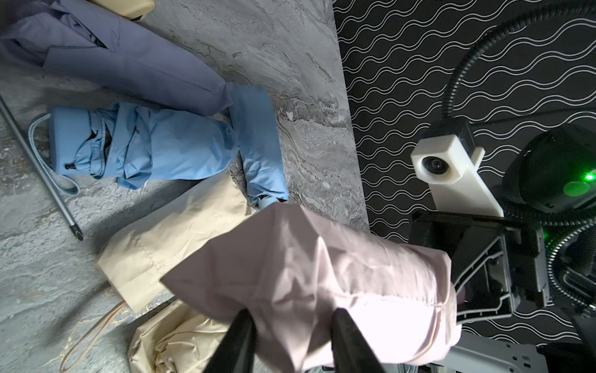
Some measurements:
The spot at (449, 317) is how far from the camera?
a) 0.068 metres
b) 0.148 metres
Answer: b
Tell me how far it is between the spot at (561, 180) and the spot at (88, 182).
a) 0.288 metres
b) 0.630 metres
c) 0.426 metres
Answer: c
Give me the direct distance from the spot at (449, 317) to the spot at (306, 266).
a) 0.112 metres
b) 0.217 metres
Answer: a
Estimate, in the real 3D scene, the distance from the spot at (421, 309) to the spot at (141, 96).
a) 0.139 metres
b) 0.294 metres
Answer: b
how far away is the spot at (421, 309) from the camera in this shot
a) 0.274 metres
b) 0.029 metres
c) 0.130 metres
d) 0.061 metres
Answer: c
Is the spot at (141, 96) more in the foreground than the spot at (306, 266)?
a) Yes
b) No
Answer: b
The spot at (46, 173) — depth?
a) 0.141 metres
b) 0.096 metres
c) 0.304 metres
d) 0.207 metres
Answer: d
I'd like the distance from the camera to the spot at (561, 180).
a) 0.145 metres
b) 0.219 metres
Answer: b
